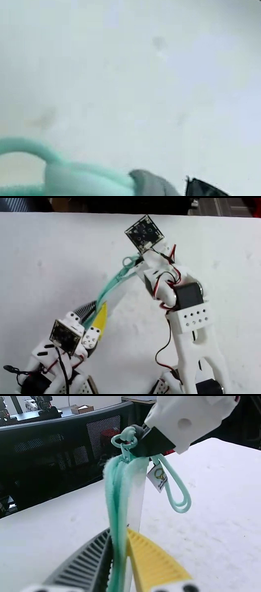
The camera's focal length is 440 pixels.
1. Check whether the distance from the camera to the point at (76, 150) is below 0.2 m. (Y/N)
N
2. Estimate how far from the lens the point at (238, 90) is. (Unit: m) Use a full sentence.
The camera is separated from the point at (238, 90) by 0.365 m.
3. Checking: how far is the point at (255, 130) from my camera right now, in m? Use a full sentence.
The camera is separated from the point at (255, 130) by 0.353 m.
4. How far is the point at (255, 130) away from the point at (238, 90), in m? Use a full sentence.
The direct distance between the point at (255, 130) and the point at (238, 90) works out to 0.037 m.
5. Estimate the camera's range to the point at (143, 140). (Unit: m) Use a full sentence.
The point at (143, 140) sits 0.332 m from the camera.
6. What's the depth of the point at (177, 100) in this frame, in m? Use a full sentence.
The distance from the camera to the point at (177, 100) is 0.350 m.
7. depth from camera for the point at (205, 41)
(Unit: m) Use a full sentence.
The distance between the lens and the point at (205, 41) is 0.378 m.
